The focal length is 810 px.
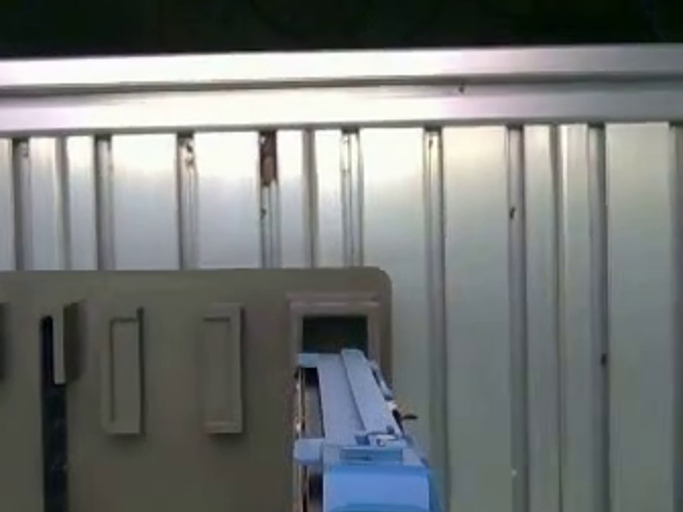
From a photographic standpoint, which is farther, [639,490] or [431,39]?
[431,39]

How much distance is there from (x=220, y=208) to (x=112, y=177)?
0.177 feet

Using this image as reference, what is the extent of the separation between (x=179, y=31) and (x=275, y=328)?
3.031 feet

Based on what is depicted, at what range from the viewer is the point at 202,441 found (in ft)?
1.248

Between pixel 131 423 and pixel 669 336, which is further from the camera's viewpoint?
pixel 669 336

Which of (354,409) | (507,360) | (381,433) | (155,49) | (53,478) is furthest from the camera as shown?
(155,49)

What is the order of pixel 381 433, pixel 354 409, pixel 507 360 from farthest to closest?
1. pixel 507 360
2. pixel 354 409
3. pixel 381 433

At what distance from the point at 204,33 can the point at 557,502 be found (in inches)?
38.33

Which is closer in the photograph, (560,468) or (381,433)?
(381,433)

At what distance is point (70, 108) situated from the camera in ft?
1.254

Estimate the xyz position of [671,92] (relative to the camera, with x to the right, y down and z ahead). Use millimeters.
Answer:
(159, -79, 392)

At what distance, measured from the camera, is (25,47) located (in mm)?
1191

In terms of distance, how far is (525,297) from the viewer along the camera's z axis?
1.300ft

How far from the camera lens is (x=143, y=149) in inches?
15.13

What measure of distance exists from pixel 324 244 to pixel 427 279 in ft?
0.173

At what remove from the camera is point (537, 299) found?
396mm

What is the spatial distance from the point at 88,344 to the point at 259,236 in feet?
0.312

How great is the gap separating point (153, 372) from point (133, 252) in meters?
0.058

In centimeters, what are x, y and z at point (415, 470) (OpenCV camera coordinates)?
(1.2, 3.5, 13.3)

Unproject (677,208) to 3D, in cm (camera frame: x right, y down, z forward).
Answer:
(16.3, -2.3, 39.8)

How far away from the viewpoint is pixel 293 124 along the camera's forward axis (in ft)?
1.269

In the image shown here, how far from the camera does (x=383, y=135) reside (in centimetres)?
38.9

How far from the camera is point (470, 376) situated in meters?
0.396
